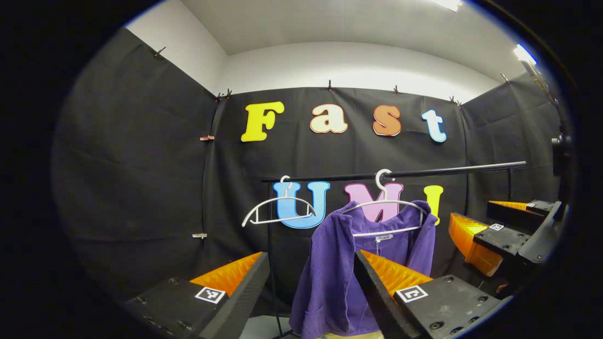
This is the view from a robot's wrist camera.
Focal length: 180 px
camera range to the spot at x=253, y=77 (inches) = 64.4
the spot at x=438, y=117 distance from lens (inches) = 38.0
the spot at x=225, y=269 depth from viewpoint (inches) = 4.2
